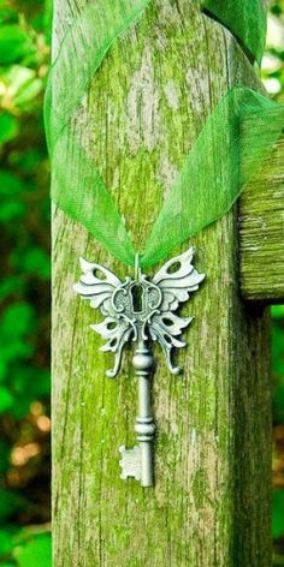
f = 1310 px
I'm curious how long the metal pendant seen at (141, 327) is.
65 mm
